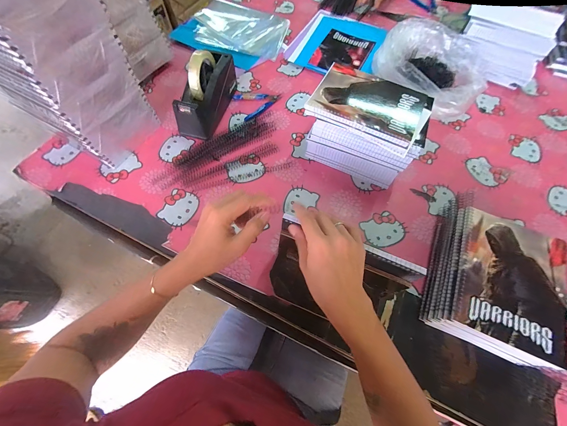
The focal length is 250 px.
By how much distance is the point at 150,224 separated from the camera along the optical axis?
19.86 inches

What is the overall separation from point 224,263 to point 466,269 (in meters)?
0.364

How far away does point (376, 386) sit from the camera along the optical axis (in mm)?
309

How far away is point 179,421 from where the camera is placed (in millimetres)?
209

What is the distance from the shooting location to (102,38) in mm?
419

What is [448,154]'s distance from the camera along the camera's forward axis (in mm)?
615

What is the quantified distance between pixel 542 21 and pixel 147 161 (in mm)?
1020

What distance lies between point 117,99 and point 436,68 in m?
0.780

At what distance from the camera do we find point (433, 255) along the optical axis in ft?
1.603

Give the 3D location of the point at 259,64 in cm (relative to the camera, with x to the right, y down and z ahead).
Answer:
(-6.9, -43.5, 74.5)

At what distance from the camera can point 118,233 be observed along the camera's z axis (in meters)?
0.505

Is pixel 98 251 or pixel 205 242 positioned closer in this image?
pixel 205 242

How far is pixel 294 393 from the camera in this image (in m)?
0.524

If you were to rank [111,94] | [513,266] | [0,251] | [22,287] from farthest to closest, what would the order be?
[0,251]
[22,287]
[111,94]
[513,266]

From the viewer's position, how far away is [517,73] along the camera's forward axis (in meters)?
0.698

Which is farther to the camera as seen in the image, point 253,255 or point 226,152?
point 226,152

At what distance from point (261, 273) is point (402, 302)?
0.260 meters

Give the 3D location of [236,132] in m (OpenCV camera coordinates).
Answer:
(-0.113, -0.196, 0.613)

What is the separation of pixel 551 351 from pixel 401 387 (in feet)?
0.740

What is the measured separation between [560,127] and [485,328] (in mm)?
670

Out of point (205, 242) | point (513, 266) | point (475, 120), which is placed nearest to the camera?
point (205, 242)

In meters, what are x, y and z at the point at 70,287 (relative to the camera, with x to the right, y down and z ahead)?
(-1.084, 0.379, 1.292)
